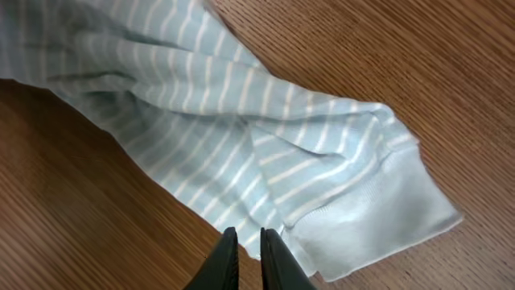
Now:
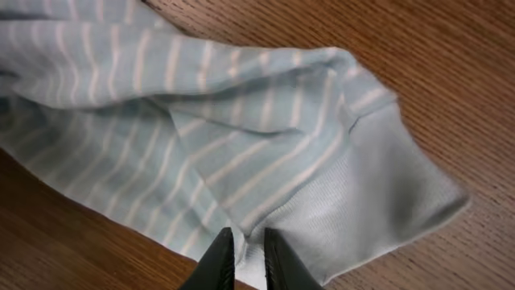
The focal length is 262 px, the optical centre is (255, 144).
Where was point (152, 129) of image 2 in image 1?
[223, 135]
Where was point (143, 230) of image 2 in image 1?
[201, 212]
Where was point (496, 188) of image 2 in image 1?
[481, 225]
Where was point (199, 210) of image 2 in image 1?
[249, 204]
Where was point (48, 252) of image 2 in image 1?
[111, 218]
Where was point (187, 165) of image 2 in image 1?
[246, 167]
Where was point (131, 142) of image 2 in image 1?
[204, 142]
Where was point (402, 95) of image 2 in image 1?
[421, 142]
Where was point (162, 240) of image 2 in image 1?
[213, 223]
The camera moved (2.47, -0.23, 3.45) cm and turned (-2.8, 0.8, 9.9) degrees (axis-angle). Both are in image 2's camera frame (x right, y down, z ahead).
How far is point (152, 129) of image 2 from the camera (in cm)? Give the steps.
Same point in image 1: (223, 135)
Lens distortion: small
Without the rotation = (223, 135) rotated by (2.8, -0.8, -9.9) degrees = (217, 128)
Shift in x = 217 - 152 = 65 px
Pixels from centre = 217 - 255 = -38 px
Depth = (focal length * move right - pixels from centre * move ahead) / shift = (262 * 2.47 - (-38) * 3.45) / 65 = (647.14 - (-131.1)) / 65 = 778.24 / 65 = 12.0 cm
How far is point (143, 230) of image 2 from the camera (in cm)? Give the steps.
Same point in image 1: (201, 212)
Lens distortion: small
Without the rotation = (201, 212) rotated by (2.8, -0.8, -9.9) degrees = (209, 207)
Shift in x = 209 - 143 = 66 px
Pixels from centre = 209 - 255 = -46 px
Depth = (focal length * move right - pixels from centre * move ahead) / shift = (262 * 2.47 - (-46) * 3.45) / 66 = (647.14 - (-158.7)) / 66 = 805.84 / 66 = 12.2 cm
